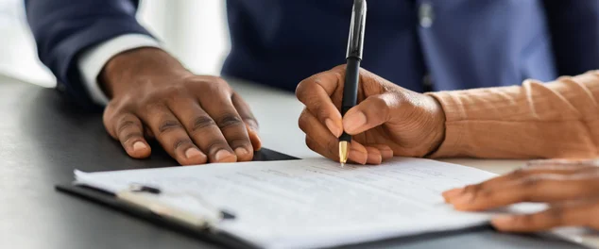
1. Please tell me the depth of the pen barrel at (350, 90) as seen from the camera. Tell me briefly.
Roughly 36.7in from the viewpoint.
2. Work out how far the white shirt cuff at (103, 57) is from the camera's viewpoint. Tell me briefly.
Looks like 44.1in.
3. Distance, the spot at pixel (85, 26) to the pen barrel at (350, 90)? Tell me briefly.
I'd say 13.8in.
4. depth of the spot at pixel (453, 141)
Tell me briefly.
Estimated at 39.0in.
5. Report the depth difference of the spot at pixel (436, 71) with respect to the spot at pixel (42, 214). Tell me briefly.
23.2in more distance.
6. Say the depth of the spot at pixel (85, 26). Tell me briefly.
I'd say 45.2in.
